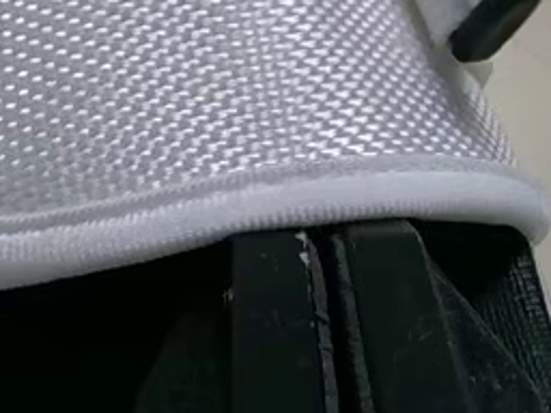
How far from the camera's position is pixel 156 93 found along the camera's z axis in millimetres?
88

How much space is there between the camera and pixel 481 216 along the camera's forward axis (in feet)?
0.311

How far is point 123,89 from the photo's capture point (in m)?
0.088

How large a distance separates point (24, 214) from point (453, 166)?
4.5 cm

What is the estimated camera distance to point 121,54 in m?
0.089

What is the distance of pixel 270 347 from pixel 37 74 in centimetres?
4.2

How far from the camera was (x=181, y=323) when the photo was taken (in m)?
0.077

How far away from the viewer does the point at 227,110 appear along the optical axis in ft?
0.285

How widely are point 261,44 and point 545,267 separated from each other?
54 millimetres

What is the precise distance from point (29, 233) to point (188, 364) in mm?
26

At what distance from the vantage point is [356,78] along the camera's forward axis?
0.091 meters

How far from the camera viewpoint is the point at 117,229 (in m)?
0.083

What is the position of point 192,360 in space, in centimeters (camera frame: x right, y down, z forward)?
(-0.7, 1.2, 7.0)

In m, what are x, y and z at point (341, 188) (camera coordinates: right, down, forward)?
(0.006, -0.002, 0.084)

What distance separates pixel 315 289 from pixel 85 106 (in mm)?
33

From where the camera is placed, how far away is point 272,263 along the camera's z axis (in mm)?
73

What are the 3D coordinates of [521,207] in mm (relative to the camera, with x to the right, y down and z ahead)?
(29, 0, 100)

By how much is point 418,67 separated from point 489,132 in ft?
0.039
